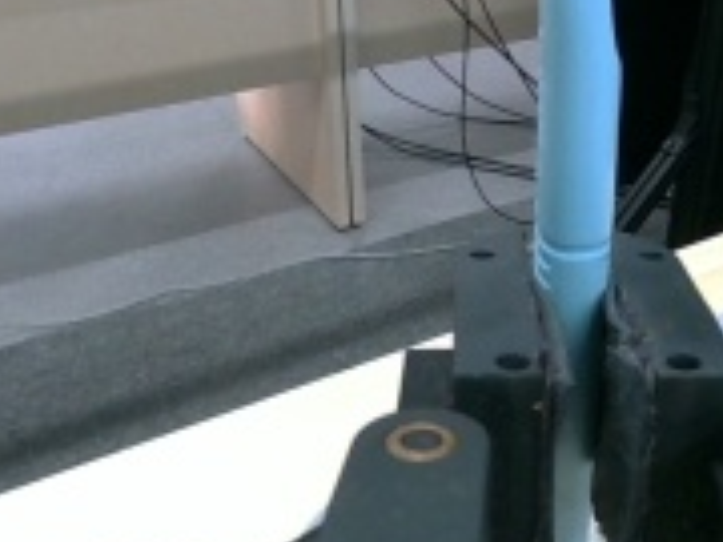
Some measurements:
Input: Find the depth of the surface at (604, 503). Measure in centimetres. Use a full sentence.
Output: Along the camera's viewing axis, the surface at (604, 503) is 8.9 centimetres out.
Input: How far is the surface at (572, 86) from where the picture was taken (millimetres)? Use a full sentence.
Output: Relative to the camera, the surface at (572, 86) sits at a depth of 83 millimetres.
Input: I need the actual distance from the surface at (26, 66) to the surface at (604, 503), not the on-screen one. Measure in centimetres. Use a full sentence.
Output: The vector from the surface at (26, 66) to the surface at (604, 503) has a length of 140.8 centimetres.
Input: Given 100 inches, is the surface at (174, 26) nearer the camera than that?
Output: Yes
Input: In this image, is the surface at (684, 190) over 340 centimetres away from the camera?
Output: No
